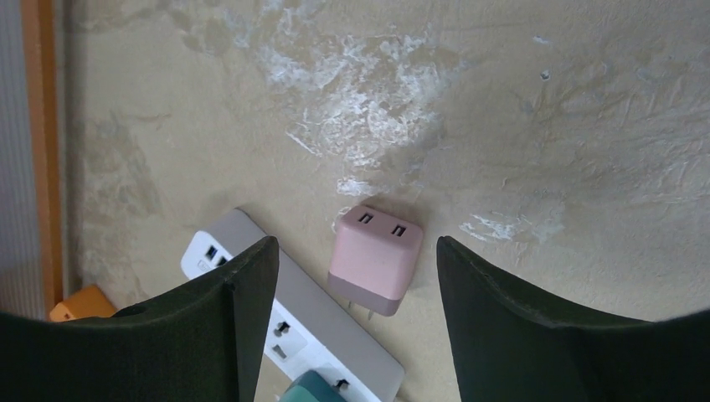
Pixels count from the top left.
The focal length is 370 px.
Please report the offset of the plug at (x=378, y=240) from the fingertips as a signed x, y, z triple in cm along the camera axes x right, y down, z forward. 0.9, 0.1, 2.4
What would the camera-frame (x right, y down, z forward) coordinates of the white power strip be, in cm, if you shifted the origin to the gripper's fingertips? -2.3, 6.3, 6.2
